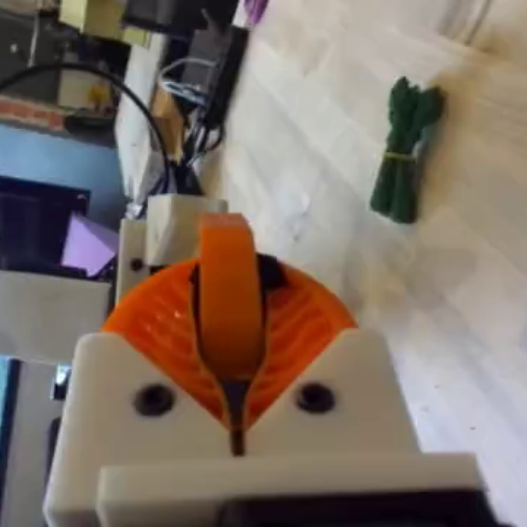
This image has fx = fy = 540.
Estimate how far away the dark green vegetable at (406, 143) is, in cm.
38.2
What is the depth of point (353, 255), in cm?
45.4
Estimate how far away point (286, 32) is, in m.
0.685
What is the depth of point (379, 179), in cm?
39.1
